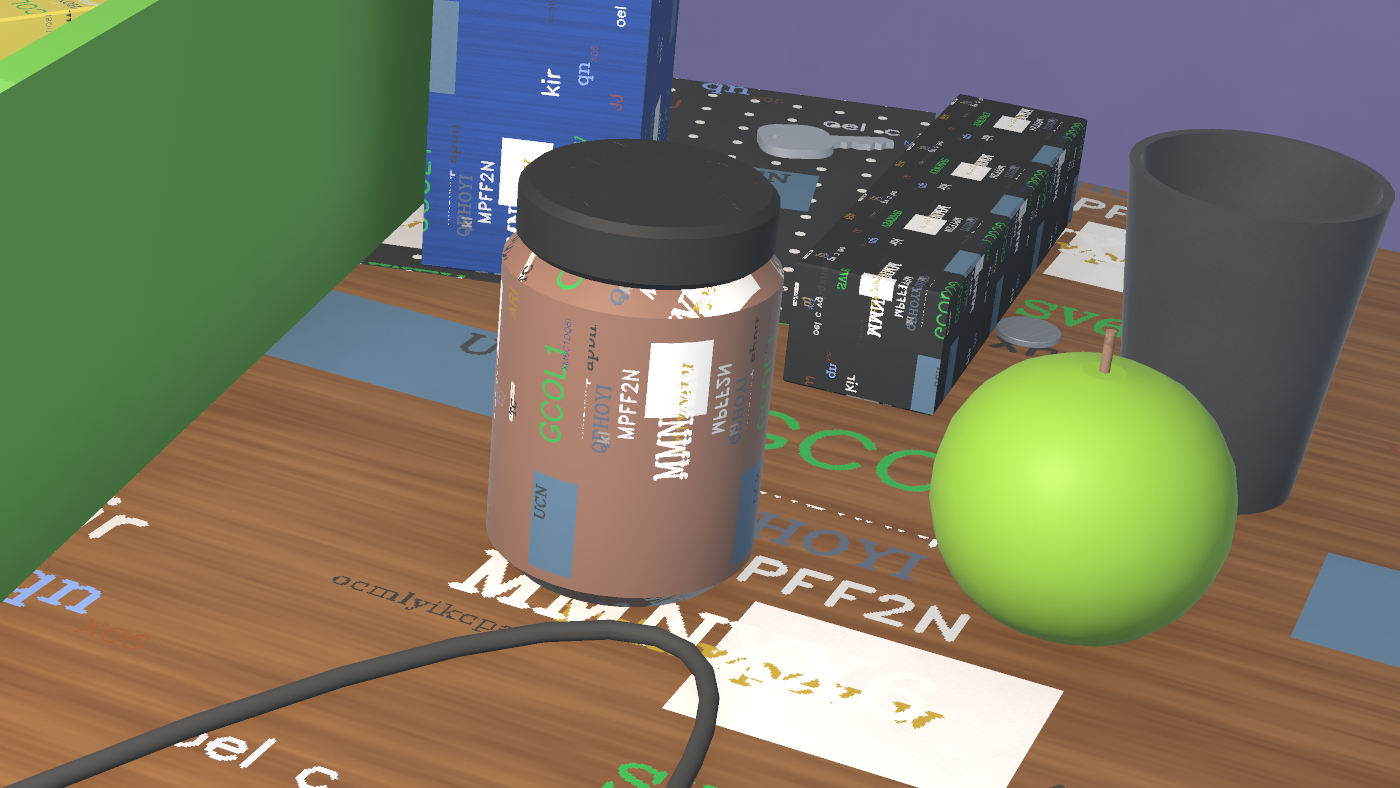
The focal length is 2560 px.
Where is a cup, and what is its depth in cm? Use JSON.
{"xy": [1248, 283], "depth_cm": 64.3}
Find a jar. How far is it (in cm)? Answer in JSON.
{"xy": [634, 370], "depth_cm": 57.4}
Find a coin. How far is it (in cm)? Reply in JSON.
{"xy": [1028, 332], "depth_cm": 77.3}
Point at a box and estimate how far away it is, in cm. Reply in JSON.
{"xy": [933, 254], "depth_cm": 72.9}
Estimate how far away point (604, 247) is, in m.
0.566
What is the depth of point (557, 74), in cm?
75.2
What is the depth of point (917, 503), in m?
0.669
